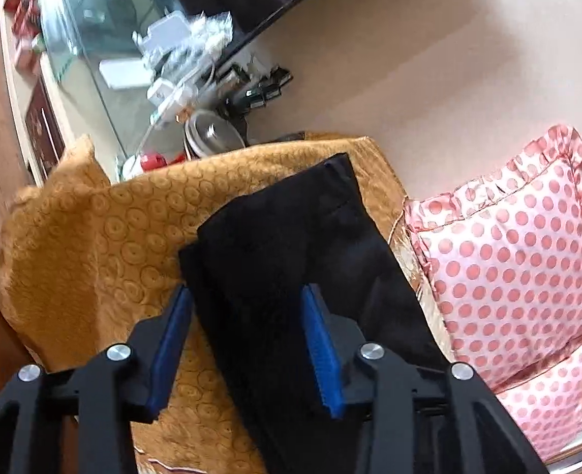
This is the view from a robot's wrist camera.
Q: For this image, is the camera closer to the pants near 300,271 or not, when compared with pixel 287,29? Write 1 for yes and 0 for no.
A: 1
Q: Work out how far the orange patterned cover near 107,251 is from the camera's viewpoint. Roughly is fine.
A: 12 centimeters.
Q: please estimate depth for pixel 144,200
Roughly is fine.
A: 13 centimeters.
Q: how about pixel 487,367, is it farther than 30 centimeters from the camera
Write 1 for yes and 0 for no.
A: 1
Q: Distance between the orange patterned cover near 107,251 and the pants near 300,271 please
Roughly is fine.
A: 10 centimeters.
